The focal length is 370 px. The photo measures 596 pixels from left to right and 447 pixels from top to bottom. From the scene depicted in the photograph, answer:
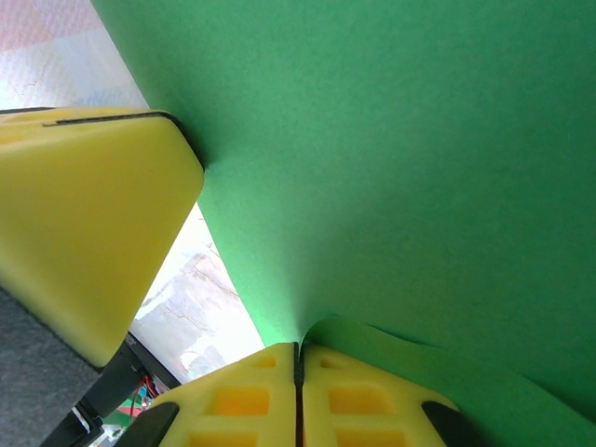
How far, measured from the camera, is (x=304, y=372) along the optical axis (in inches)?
2.93

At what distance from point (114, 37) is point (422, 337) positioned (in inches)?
3.31

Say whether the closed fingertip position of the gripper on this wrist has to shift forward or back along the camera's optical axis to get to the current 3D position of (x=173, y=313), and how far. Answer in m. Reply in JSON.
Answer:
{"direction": "forward", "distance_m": 0.092}

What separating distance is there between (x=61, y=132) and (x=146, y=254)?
0.02 m

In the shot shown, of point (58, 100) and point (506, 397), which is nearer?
point (506, 397)

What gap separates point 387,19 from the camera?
3.7 cm

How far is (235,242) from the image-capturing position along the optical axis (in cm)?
8.9

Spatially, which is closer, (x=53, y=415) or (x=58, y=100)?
(x=53, y=415)

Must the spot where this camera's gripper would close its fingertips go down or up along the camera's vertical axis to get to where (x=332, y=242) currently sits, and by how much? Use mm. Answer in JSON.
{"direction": "up", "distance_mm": 32}

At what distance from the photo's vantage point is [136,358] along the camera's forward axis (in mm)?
383

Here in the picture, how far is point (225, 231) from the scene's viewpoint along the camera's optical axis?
90mm

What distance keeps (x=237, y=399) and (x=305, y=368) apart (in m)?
0.01

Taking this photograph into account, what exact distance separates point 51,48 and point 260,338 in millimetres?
105

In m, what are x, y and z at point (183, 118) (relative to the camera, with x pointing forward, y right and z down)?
(0.074, -0.022, -0.022)

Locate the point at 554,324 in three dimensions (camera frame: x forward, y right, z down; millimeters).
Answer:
(42, 31, 12)

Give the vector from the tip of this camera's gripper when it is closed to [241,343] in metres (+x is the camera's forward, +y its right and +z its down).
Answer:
(0.039, -0.020, 0.008)

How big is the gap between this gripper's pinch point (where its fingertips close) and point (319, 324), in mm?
19

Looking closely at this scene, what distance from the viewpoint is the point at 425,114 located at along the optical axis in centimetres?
3.9

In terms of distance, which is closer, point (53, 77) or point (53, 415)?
point (53, 415)

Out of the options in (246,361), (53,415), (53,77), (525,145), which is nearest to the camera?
(525,145)

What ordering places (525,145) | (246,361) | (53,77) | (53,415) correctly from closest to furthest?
(525,145) → (53,415) → (246,361) → (53,77)

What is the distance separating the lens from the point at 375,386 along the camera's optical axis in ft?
0.23

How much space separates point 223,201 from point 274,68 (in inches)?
1.49

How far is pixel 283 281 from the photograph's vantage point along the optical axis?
83mm

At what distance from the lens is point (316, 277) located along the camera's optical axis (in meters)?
0.07

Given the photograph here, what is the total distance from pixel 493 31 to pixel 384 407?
6.2cm

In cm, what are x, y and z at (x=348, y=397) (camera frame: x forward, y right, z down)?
(7.0, 1.1, 3.3)
